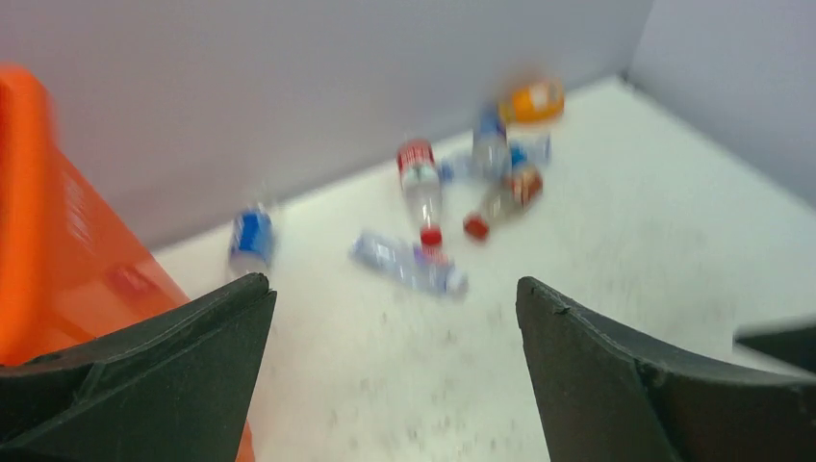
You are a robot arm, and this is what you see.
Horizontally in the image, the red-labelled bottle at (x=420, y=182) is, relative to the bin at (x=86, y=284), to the right.
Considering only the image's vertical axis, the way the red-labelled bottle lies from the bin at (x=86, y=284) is up.
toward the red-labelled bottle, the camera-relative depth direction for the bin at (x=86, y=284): farther
